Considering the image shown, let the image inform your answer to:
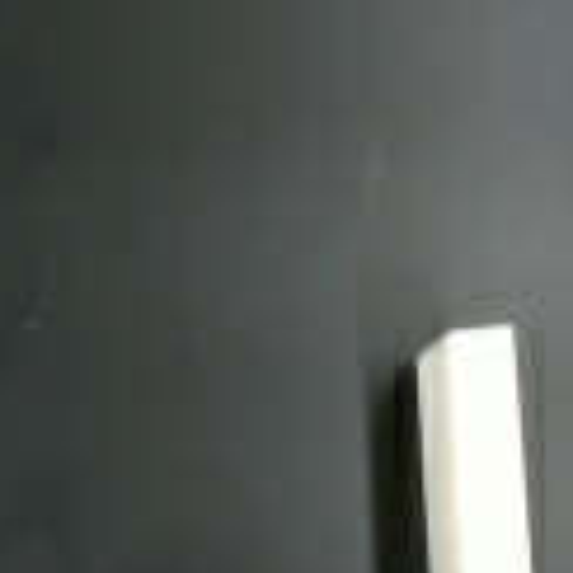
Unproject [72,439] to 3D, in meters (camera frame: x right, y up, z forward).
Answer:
(-0.061, -0.025, 0.221)

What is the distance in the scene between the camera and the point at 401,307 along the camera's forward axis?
24.0cm

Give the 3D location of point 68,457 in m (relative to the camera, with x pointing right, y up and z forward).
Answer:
(-0.062, -0.028, 0.220)

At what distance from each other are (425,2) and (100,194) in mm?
114

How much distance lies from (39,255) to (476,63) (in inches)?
5.76

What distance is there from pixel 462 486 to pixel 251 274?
7.5cm

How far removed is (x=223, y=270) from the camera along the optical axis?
23.3cm

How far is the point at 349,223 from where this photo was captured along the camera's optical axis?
0.241 metres

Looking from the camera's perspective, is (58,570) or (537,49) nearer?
(58,570)

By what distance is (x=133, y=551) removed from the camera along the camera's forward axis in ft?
0.721

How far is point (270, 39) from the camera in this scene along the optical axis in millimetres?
244

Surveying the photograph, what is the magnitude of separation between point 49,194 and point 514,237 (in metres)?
0.149

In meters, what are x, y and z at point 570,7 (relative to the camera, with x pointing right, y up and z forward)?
(0.104, 0.058, 0.263)

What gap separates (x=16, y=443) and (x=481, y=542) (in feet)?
0.432

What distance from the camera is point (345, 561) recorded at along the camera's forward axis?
0.228 meters

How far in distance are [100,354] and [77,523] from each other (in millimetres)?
28

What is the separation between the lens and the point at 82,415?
222 mm

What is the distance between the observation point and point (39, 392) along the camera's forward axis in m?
0.221

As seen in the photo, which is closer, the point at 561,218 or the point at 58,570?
the point at 58,570

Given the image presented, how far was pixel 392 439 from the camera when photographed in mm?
235
